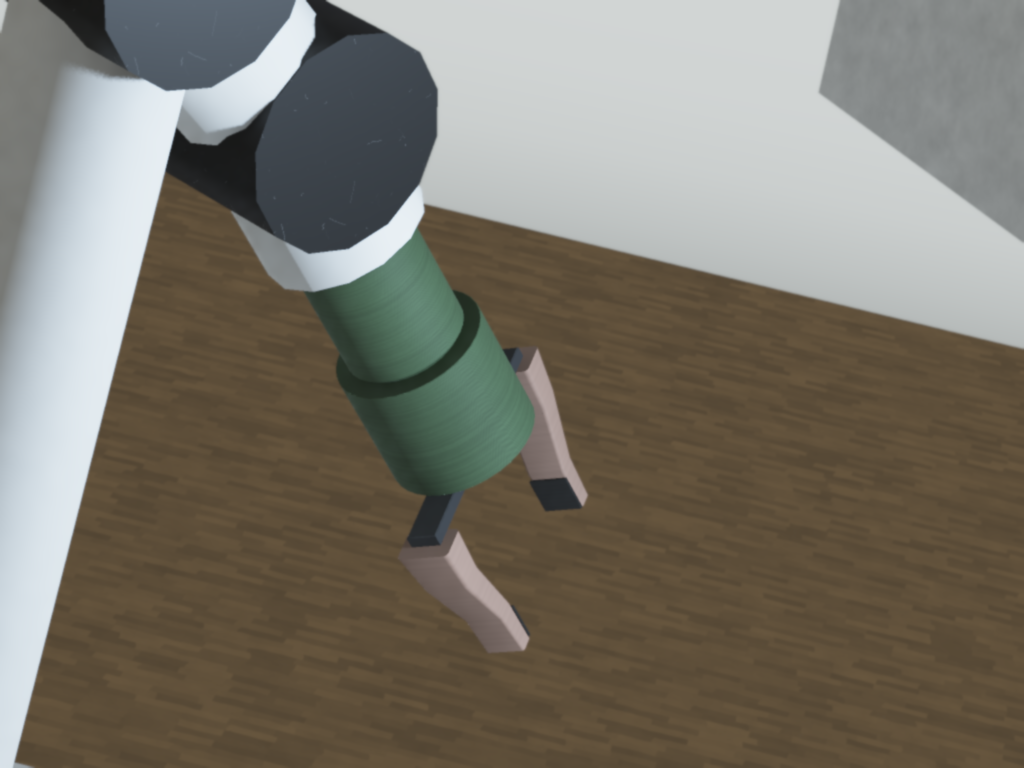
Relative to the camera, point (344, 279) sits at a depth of 1.62 m.
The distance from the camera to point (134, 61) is 1.43 m.
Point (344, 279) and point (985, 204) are 5.32 m apart.
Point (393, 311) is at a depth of 1.64 m.
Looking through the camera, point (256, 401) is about 5.43 m away.
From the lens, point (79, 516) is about 4.96 m away.
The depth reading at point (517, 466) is 5.39 m.
